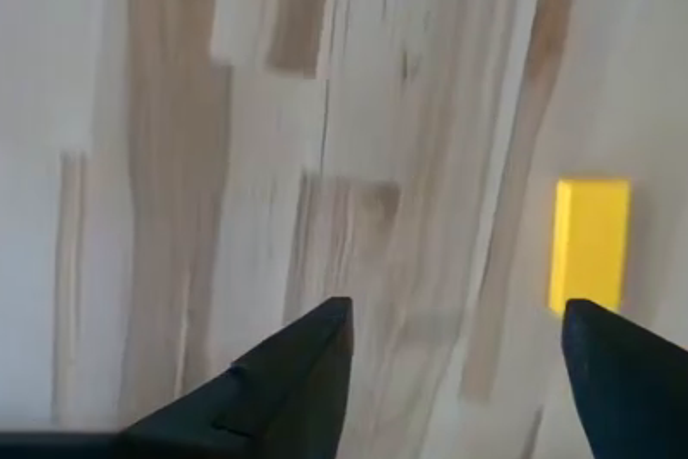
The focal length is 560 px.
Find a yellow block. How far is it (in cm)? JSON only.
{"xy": [590, 242], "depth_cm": 24.6}
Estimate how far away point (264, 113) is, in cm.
23.7
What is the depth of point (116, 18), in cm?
22.4
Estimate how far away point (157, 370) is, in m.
0.26
